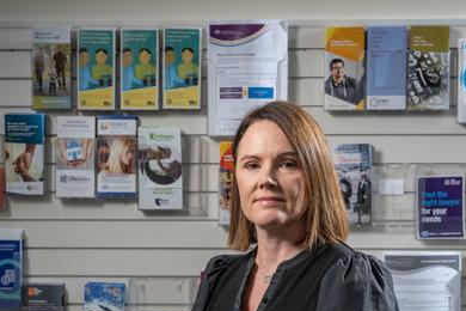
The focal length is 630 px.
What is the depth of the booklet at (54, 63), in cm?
288.7
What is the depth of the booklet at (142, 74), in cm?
286.7
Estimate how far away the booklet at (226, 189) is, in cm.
287.3
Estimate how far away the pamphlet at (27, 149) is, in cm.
290.4
